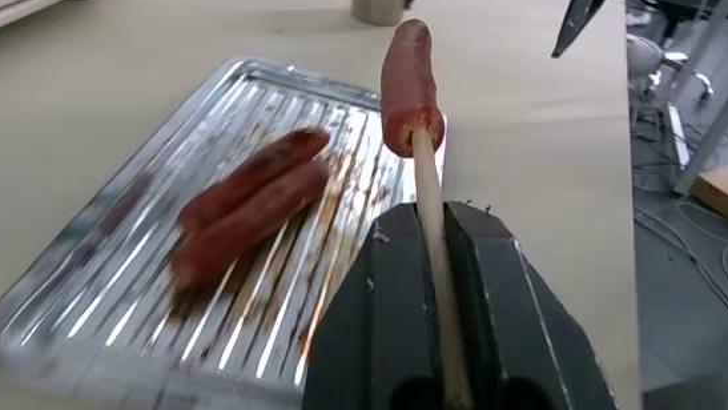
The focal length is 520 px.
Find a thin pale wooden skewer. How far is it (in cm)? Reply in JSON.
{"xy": [431, 216], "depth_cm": 9.2}
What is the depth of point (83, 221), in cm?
20.7
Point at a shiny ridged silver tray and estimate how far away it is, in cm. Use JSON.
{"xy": [128, 308], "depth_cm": 17.8}
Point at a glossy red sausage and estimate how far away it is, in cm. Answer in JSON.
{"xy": [409, 87], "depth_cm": 13.3}
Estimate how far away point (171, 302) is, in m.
0.18
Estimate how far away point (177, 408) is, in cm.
14.9
